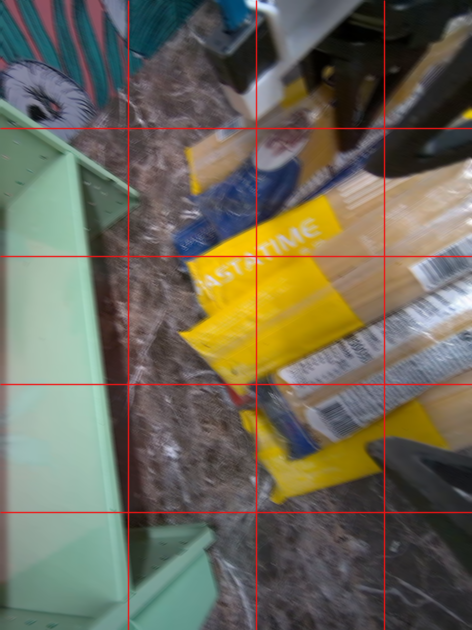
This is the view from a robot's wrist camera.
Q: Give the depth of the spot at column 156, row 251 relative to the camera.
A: 42.3 cm
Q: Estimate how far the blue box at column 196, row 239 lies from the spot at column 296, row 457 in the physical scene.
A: 26.4 cm
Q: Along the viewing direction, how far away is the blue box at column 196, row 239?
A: 33.9 cm
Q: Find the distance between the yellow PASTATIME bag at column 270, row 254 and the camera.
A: 25.3 cm
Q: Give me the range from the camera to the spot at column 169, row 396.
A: 36.6 cm
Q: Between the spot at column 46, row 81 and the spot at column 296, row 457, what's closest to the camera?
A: The spot at column 296, row 457
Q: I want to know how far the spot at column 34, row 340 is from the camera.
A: 30.9 cm
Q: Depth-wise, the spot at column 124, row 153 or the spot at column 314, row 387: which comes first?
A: The spot at column 314, row 387
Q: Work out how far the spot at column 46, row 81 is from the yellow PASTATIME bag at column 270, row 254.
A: 69.6 cm
